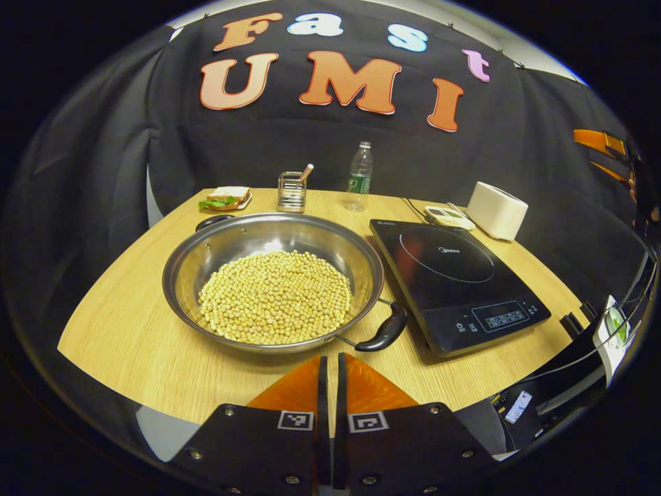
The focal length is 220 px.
Q1. Distance of point (268, 355) from the lens? A rough figure will do.
A1. 21cm

Q2. Measure how much further back point (400, 94) is relative to point (508, 284). A rough figure will do.
A2. 34cm

Q3. How much more distant than point (443, 251) is point (338, 156)? A rough figure will do.
A3. 43cm

